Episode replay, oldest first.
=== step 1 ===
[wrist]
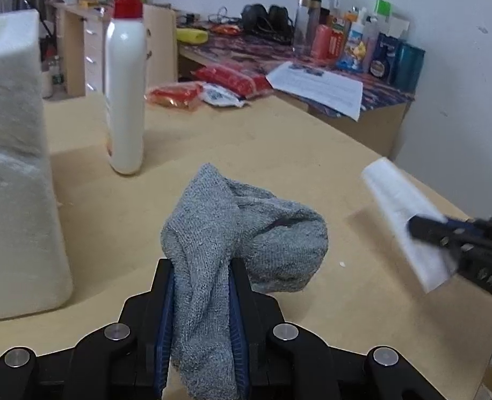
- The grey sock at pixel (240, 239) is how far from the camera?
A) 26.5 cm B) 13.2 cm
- B
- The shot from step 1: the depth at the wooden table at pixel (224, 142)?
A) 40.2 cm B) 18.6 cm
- A
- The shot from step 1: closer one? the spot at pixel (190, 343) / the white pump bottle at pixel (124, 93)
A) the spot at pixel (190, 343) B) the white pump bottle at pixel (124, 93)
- A
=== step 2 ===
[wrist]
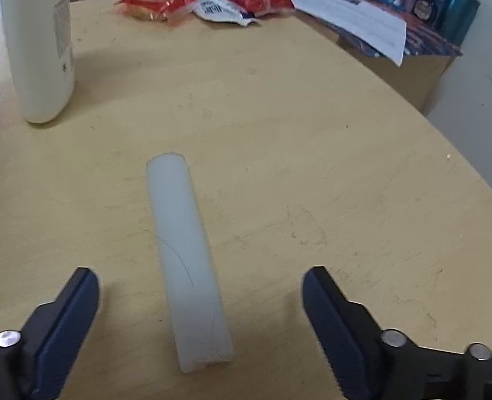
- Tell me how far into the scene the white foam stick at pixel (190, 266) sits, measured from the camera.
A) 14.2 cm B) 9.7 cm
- A
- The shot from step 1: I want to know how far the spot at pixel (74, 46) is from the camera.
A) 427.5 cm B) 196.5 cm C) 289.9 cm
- B
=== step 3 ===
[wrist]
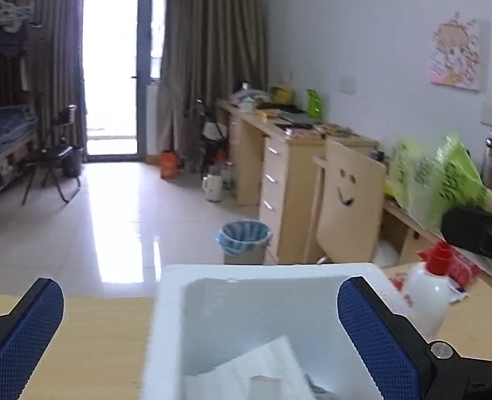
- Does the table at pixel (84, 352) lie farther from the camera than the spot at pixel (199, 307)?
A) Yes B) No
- A
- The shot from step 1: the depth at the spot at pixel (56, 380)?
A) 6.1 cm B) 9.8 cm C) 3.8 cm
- A
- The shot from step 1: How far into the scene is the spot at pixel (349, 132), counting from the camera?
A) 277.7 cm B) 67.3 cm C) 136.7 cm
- B
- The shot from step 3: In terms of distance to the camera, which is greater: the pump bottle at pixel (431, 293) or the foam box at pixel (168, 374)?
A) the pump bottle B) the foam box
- A
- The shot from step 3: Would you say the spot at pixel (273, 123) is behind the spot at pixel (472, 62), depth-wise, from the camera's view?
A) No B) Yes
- B
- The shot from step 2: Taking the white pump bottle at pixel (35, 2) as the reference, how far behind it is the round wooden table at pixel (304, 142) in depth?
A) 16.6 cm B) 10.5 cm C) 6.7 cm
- B
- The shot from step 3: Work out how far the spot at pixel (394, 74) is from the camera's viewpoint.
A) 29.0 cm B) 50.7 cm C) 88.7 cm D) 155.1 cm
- D
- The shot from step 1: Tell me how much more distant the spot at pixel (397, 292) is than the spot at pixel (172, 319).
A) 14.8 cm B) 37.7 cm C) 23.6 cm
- A
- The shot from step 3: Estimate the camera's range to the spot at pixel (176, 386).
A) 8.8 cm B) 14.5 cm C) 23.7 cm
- B
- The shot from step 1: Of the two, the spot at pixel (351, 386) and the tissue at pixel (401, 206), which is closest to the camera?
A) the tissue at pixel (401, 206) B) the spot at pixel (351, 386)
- B
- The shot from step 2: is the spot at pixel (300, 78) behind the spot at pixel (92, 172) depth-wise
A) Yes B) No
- A
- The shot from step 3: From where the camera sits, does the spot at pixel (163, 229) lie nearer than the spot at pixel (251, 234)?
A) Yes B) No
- B
